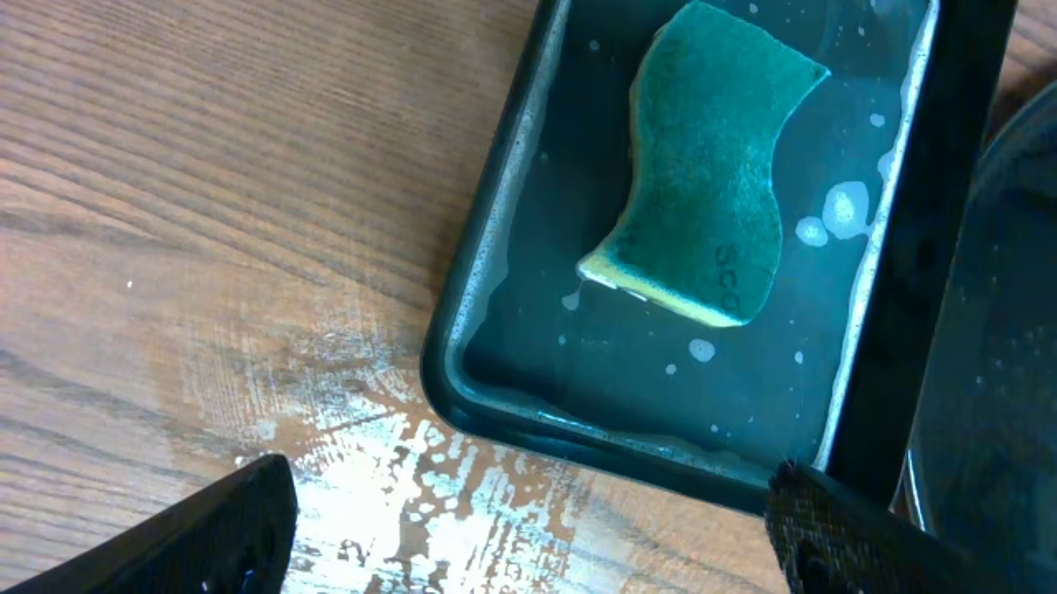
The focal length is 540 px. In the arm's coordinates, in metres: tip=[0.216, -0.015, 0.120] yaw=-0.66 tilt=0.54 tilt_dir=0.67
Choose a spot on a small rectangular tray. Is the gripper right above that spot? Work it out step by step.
Small rectangular tray: pixel (570, 372)
Spot straight below the gripper: (487, 404)
Offset right in the picture ≈ 0.034 m
Offset up in the picture ≈ 0.013 m
Picture right, in the arm's axes = (cos(yaw), sin(yaw)) = (cos(-0.66), sin(-0.66)) = (0.790, -0.613)
Picture up, in the arm's axes = (-sin(yaw), cos(yaw)) = (0.613, 0.790)
Move = offset right · picture right + offset up · picture up = 0.034 · (0.790, -0.613) + 0.013 · (0.613, 0.790) = (0.035, -0.011) m
Target = tip + move = (0.216, -0.015) + (0.035, -0.011) = (0.251, -0.026) m
Length of the move = √(0.035² + (-0.011)²) = 0.037 m
Lined up (within 0.02 m)? 0.037 ≥ 0.02, so no
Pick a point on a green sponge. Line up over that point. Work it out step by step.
Green sponge: pixel (687, 254)
Spot straight below the gripper: (487, 404)
Offset right in the picture ≈ 0.074 m
Offset up in the picture ≈ 0.059 m
Picture right, in the arm's axes = (cos(yaw), sin(yaw)) = (cos(-0.66), sin(-0.66)) = (0.790, -0.613)
Picture up, in the arm's axes = (-sin(yaw), cos(yaw)) = (0.613, 0.790)
Move = offset right · picture right + offset up · picture up = 0.074 · (0.790, -0.613) + 0.059 · (0.613, 0.790) = (0.095, 0.001) m
Target = tip + move = (0.216, -0.015) + (0.095, 0.001) = (0.311, -0.014) m
Length of the move = √(0.095² + 0.001²) = 0.095 m
Lined up already (within 0.02 m)? 0.095 ≥ 0.02, so no
